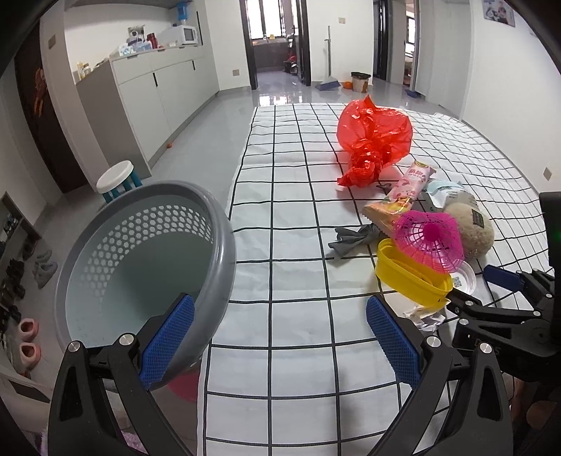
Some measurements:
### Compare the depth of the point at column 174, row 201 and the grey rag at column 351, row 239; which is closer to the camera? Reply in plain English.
For the point at column 174, row 201 versus the grey rag at column 351, row 239, closer to the camera is the grey rag at column 351, row 239.

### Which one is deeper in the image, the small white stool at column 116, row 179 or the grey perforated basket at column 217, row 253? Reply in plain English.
Of the grey perforated basket at column 217, row 253 and the small white stool at column 116, row 179, the one sitting further away is the small white stool.

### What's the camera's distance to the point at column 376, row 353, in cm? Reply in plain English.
The picture puts the point at column 376, row 353 at a depth of 13.3cm.

